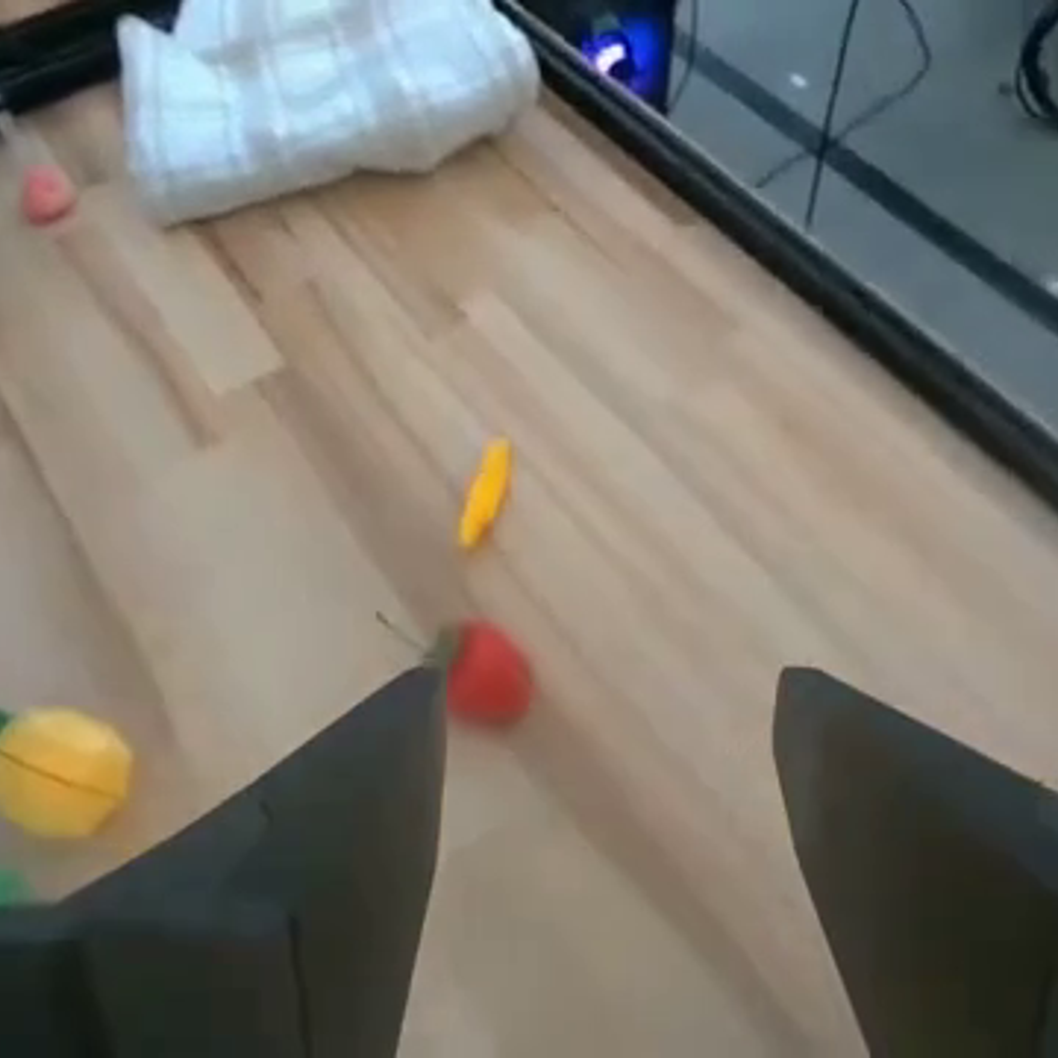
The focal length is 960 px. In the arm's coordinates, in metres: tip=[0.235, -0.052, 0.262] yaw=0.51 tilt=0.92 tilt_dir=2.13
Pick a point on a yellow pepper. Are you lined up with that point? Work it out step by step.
Yellow pepper: pixel (51, 762)
Going straight down, the gripper lands at: (619, 996)
Offset right in the image ≈ -0.208 m
Offset up in the image ≈ 0.074 m
Image right, in the arm's axes = (cos(yaw), sin(yaw)) = (cos(0.51), sin(0.51)) = (0.873, 0.488)
Image up, in the arm's axes = (-sin(yaw), cos(yaw)) = (-0.488, 0.873)
Move = offset right · image right + offset up · image up = -0.208 · (0.873, 0.488) + 0.074 · (-0.488, 0.873) = (-0.218, -0.037) m
Goal = tip + move = (0.235, -0.052) + (-0.218, -0.037) = (0.017, -0.089) m
Length of the move = √((-0.218)² + (-0.037)²) = 0.221 m
Lined up (within 0.02 m)? 0.221 ≥ 0.02, so no
